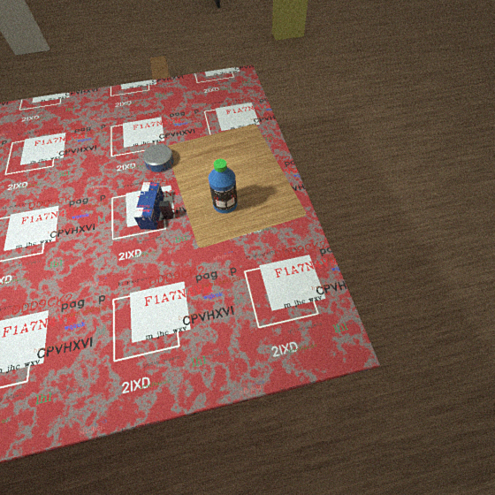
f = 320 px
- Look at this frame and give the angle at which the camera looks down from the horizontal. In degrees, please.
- approximately 59 degrees
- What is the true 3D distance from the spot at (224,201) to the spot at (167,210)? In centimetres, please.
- approximately 14.8 cm
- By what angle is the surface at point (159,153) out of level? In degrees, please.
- approximately 0 degrees
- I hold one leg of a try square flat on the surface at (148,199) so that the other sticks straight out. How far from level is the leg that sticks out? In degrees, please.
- approximately 90 degrees
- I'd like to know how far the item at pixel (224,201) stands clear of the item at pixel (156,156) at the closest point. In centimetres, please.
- approximately 17.9 cm
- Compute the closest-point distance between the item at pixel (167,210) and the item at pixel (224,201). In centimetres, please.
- approximately 10.6 cm
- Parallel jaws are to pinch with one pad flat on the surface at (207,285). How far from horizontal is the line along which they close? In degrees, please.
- approximately 90 degrees
